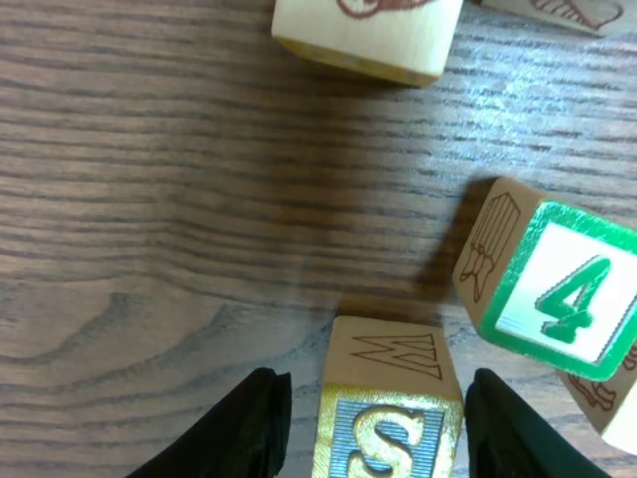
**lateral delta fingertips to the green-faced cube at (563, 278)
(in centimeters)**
right: 3.8 cm

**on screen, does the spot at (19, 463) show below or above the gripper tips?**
below

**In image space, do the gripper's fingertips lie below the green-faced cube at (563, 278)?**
yes

